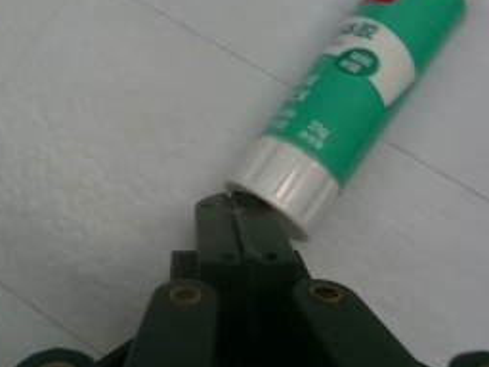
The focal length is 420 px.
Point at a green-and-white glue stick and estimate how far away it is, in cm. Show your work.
Position in the image: (300, 161)
Edges: (320, 55), (394, 107)
Size in the image = sqrt((394 - 320)^2 + (107 - 55)^2) = 90 px
Actual size ≈ 2.4 cm
Depth = focal length * actual size / size in the image = 420 * 2.4 / 90 = 11.2 cm
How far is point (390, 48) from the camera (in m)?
0.109
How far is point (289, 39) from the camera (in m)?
0.126
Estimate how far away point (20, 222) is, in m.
0.120
